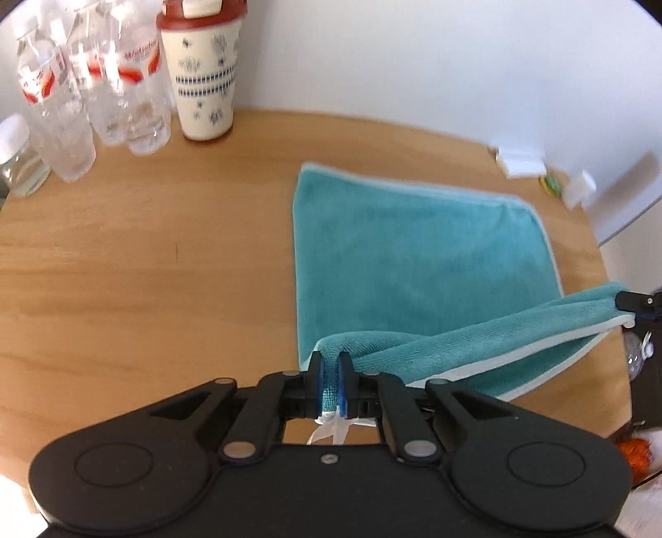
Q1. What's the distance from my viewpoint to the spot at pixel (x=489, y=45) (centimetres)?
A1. Around 24.8 centimetres

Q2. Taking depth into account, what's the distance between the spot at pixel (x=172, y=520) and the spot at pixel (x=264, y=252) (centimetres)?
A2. Around 25.5 centimetres

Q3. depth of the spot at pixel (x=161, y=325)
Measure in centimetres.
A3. Around 23.3 centimetres

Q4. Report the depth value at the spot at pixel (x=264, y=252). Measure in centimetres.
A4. Around 27.8 centimetres

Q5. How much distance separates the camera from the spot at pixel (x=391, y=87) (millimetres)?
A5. Around 324 millimetres

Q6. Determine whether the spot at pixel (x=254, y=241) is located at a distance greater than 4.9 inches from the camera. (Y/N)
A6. Y

